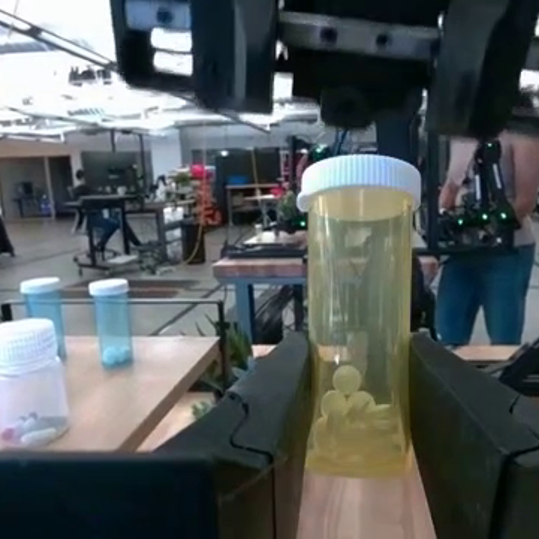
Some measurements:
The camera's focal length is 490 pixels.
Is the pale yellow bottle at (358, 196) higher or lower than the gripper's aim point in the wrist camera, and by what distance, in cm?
Up: 3.6 cm
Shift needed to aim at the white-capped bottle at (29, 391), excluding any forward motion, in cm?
Left: 16.7 cm, down: 9.2 cm
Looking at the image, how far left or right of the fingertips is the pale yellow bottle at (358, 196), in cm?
Left: 0.2 cm
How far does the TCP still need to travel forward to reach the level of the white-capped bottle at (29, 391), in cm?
About 12.4 cm
